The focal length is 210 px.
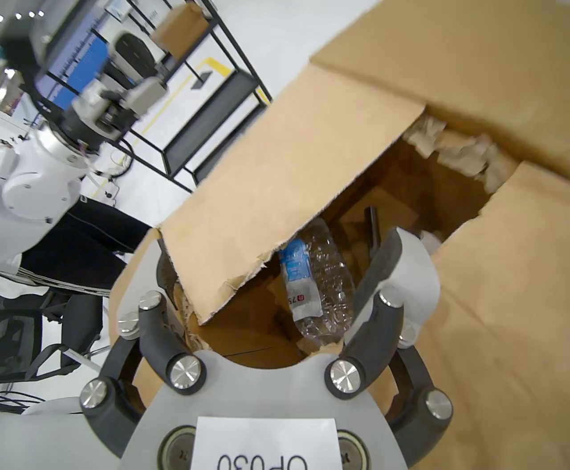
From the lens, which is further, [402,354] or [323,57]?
[323,57]

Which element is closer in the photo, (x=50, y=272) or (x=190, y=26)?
(x=50, y=272)

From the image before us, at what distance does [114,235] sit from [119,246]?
4.8 centimetres

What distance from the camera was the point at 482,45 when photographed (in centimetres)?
11.6

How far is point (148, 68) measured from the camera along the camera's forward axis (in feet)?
0.984

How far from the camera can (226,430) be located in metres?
0.064

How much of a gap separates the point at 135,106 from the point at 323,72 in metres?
0.205

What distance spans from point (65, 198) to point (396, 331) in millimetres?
419

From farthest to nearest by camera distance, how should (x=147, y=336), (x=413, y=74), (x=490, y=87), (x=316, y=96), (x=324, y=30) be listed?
(x=324, y=30)
(x=316, y=96)
(x=413, y=74)
(x=490, y=87)
(x=147, y=336)

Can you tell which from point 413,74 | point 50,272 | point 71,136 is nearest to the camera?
point 413,74

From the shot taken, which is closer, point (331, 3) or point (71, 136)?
point (71, 136)

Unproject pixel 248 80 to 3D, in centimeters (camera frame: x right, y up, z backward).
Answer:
(-11.9, 85.0, -117.1)

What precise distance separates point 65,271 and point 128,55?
731mm

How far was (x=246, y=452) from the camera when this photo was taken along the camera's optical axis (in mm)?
61

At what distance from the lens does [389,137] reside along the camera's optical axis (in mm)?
136

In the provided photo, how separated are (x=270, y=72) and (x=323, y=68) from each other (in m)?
1.957

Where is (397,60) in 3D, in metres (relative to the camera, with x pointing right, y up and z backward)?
(0.094, 0.126, -0.145)

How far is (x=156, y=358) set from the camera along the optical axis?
0.071m

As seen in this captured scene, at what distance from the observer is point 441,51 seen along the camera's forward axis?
13.0cm

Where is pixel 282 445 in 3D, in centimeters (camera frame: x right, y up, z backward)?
(0.4, -6.2, -6.1)

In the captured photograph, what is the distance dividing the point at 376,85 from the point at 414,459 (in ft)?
0.680

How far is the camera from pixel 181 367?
2.70 inches

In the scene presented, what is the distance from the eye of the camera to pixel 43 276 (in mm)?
642
